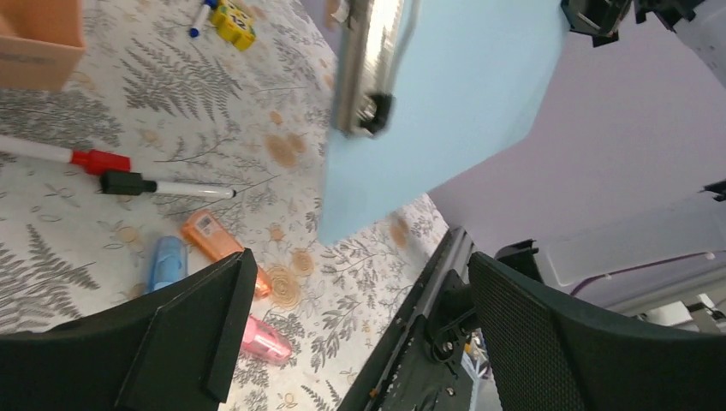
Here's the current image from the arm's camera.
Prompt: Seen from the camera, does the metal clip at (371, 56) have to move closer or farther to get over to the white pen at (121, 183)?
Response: Farther.

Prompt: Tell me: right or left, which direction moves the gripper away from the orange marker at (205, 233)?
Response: Right.

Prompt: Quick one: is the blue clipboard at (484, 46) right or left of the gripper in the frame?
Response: Right.

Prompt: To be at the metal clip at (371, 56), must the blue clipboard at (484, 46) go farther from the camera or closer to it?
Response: Closer.

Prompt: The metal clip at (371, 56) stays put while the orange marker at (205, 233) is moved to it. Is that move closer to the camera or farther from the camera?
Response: Closer.

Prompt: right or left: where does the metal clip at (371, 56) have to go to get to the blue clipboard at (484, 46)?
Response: Right.

